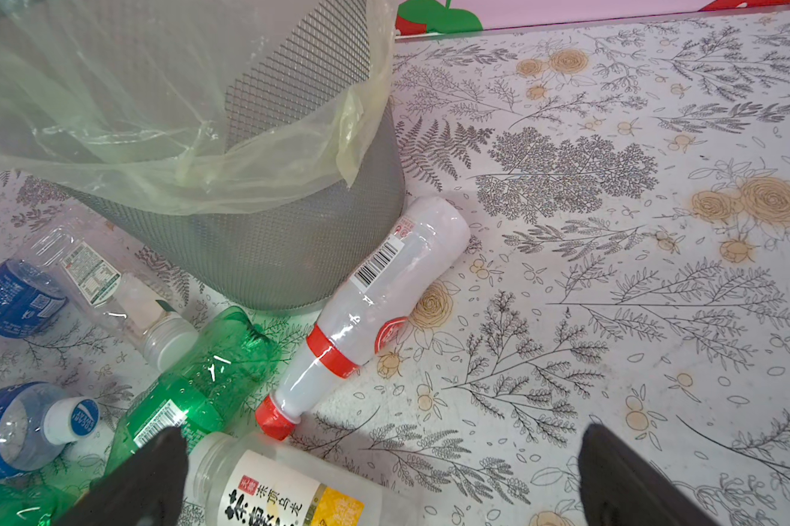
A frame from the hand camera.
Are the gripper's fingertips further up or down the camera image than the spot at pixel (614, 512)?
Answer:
Up.
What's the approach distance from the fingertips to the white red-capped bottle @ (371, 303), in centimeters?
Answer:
17.4 cm.
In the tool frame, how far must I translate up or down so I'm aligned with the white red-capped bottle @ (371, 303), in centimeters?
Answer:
Down by 9.4 cm.
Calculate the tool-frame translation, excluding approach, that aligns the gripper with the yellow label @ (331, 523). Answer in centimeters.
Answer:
Left by 2.6 cm and down by 15.2 cm.
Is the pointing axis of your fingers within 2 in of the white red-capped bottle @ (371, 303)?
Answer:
No.
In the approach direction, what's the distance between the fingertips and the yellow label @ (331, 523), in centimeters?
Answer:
6.7 cm.
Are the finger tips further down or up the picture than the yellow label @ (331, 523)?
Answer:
Up.
